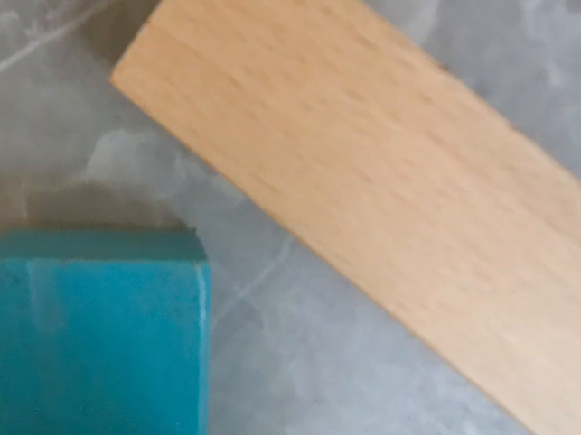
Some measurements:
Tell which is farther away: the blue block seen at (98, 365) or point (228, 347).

Farther: point (228, 347)

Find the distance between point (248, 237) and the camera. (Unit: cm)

Roughly 9.6 cm.

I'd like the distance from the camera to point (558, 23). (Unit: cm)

Point (558, 23) sits about 9.4 cm away.

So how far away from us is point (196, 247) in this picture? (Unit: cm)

8.6 cm, roughly.

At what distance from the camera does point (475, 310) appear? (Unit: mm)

Looks like 88 mm.

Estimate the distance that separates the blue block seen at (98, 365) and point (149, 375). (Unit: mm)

About 7 mm apart.

